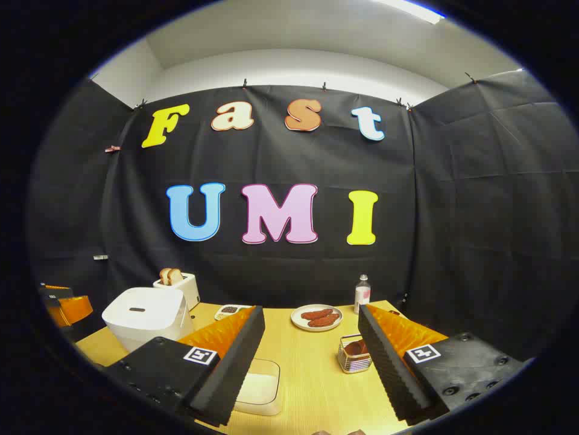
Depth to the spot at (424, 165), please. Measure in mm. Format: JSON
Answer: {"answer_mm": 989}
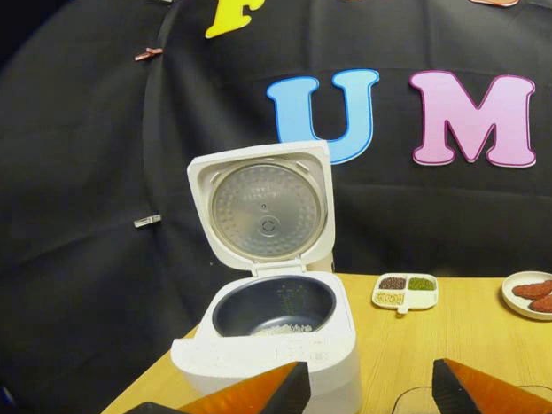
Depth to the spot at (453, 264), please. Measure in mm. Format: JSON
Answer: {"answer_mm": 675}
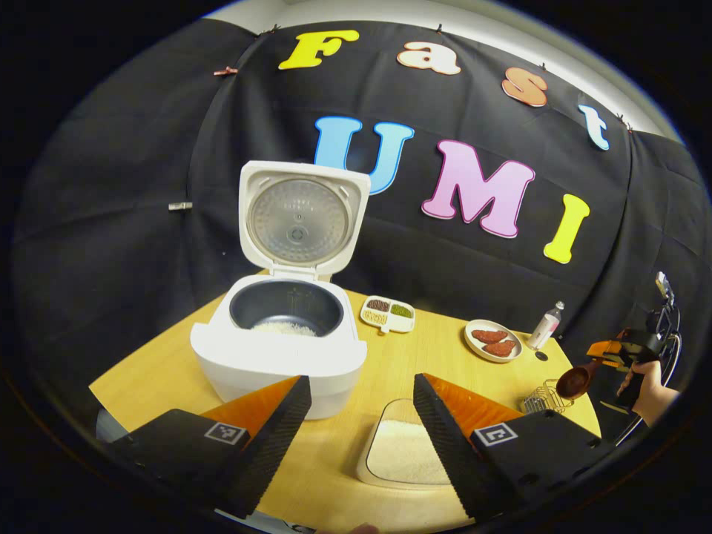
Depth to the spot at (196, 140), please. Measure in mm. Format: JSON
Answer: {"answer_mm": 661}
